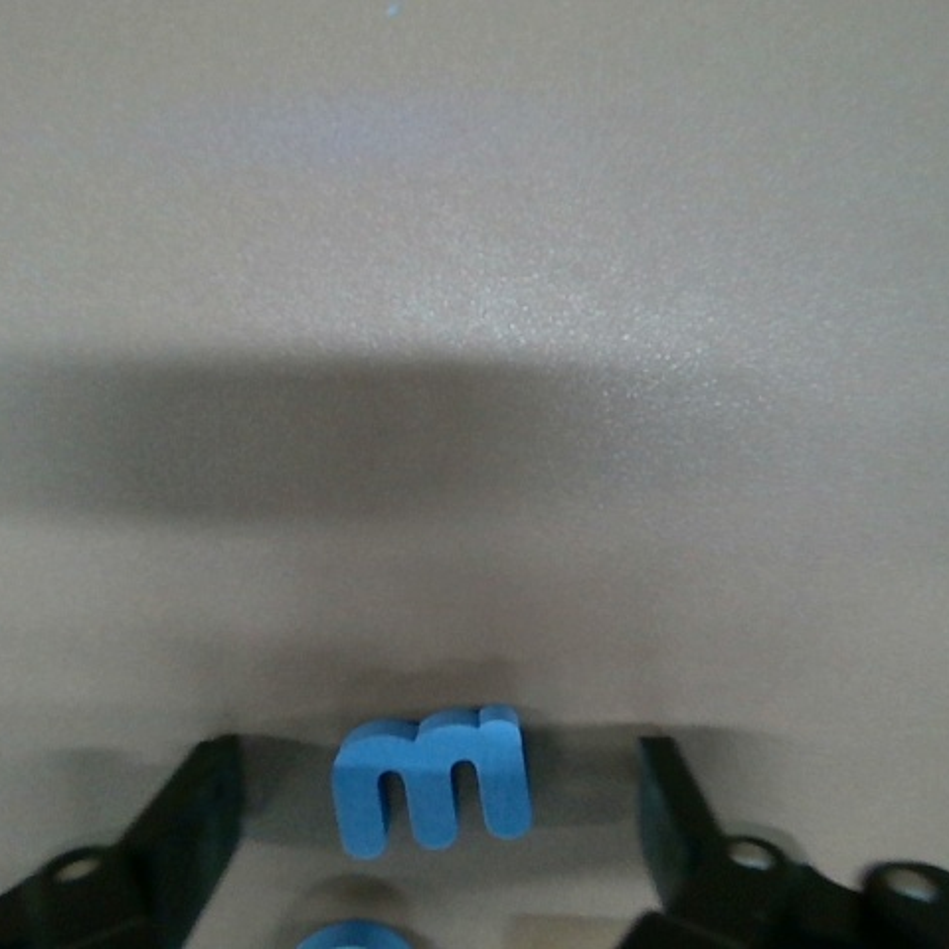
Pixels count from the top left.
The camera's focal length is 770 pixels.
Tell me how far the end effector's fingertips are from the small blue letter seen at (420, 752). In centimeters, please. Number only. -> 2.4
